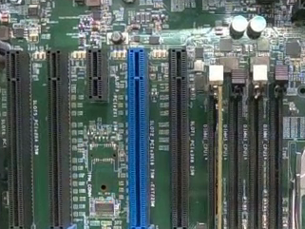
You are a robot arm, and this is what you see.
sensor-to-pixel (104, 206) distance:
19.9 cm
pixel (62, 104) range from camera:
20.0 cm
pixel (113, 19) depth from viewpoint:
20.0 cm
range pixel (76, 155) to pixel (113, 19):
7.3 cm
